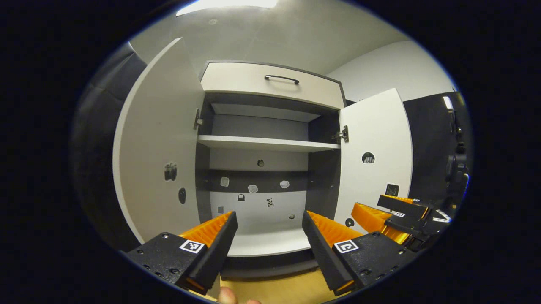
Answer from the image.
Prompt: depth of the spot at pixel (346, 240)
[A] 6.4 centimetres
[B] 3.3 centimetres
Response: A

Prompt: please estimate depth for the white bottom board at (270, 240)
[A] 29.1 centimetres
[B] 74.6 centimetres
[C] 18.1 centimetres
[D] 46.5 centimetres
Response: D

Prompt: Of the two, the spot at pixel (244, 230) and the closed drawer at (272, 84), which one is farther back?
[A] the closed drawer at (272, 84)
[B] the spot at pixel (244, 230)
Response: B

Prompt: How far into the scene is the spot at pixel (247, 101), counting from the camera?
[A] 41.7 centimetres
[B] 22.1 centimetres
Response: A

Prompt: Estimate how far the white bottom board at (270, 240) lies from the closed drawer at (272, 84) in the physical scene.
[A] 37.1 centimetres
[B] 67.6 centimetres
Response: B

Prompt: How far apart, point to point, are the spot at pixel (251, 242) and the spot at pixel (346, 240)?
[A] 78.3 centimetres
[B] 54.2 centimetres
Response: B

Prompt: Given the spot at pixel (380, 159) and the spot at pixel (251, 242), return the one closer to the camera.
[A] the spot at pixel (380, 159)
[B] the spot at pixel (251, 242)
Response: A

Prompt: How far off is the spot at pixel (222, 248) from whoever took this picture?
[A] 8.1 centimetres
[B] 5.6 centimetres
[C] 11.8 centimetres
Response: A

